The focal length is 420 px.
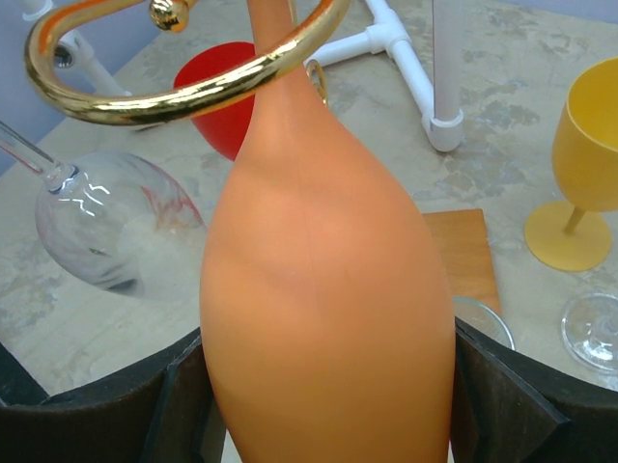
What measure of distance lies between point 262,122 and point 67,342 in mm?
457

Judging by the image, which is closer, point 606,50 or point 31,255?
point 606,50

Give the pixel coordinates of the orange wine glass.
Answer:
[326,288]

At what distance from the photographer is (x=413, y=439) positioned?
0.094m

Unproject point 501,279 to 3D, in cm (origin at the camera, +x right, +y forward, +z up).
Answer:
(17.5, 36.7, -4.3)

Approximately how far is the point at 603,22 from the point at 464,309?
1.525 ft

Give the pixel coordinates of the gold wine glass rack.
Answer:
(187, 91)

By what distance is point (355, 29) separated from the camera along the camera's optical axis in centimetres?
59.3

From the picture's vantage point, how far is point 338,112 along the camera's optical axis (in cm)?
52.0

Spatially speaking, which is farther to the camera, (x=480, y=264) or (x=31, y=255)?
(x=31, y=255)

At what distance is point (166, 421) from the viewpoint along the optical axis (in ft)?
0.267

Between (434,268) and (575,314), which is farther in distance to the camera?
(575,314)

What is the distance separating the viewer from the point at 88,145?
609mm

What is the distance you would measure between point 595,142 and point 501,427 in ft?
0.710

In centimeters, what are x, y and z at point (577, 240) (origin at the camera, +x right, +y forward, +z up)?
(24.6, 36.2, -0.8)

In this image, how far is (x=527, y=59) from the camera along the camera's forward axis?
0.489m

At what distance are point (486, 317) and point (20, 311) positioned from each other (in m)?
0.495

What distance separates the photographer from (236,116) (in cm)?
33.3

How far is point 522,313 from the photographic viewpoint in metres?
0.347
